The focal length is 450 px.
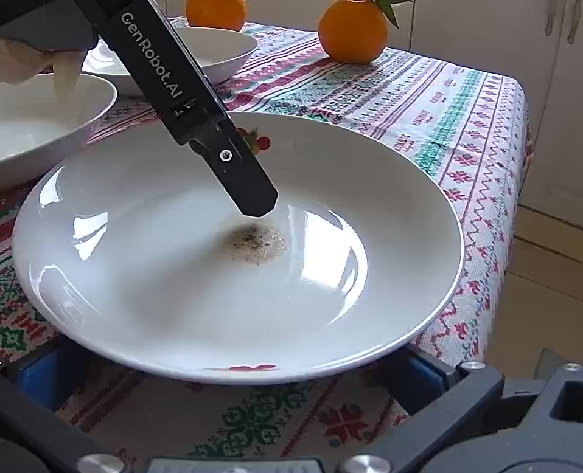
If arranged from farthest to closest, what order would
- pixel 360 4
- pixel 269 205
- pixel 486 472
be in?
pixel 360 4 → pixel 269 205 → pixel 486 472

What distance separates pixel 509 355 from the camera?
2.831 ft

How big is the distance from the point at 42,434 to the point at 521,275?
119.4cm

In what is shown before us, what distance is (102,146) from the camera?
8.28 inches

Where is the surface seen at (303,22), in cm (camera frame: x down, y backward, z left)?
(-60.7, -119.1, -4.8)

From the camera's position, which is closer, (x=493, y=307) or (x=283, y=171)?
(x=493, y=307)

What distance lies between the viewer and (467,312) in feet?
0.610

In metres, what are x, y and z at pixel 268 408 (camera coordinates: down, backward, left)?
(0.056, -0.140, 0.007)

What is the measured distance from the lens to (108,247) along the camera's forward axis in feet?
0.603

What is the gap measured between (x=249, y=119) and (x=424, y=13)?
988 millimetres

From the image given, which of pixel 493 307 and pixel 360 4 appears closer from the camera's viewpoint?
pixel 493 307

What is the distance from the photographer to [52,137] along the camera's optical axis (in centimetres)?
28.5

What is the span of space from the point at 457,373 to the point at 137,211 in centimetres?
16.1

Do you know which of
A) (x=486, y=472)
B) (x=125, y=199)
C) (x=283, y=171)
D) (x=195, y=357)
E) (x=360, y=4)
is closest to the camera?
(x=486, y=472)

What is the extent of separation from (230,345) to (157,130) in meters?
0.134

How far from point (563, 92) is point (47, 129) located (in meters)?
1.112

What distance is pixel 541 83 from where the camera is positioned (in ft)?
3.155

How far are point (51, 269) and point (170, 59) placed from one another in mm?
87

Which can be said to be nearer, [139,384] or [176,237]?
[139,384]

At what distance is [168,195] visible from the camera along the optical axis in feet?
0.718

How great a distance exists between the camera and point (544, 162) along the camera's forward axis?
105.9 centimetres

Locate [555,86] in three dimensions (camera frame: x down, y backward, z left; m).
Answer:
(-0.361, -0.945, -0.666)

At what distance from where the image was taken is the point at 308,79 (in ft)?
1.407
